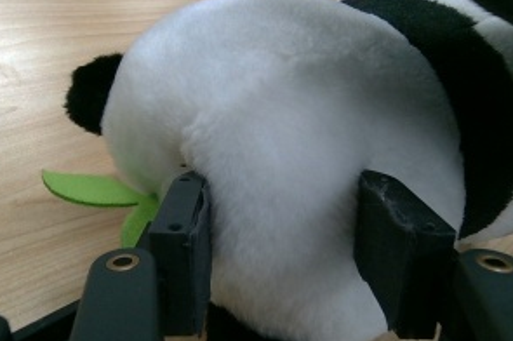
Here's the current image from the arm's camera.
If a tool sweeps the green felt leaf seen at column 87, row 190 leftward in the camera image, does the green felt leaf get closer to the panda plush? no
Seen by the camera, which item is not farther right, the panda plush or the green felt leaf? the green felt leaf
